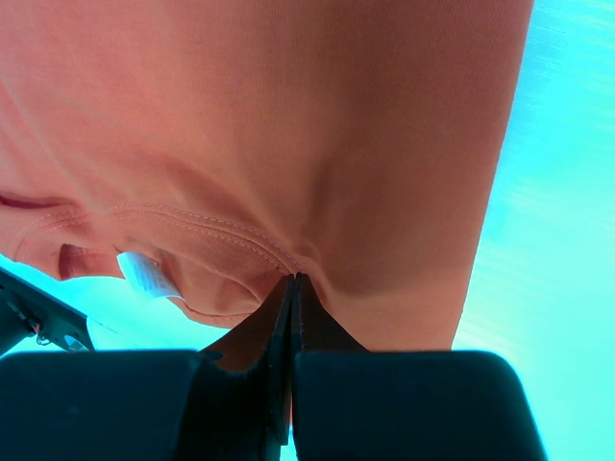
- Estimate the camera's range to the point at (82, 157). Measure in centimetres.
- About 16.5 cm.
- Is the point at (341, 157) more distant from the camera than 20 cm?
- no
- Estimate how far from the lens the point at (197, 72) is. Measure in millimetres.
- Its depth is about 123 mm.
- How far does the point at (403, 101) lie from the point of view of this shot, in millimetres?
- Approximately 106 mm.
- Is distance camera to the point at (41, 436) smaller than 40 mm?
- yes
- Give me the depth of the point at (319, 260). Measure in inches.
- Its depth is about 5.7 in.
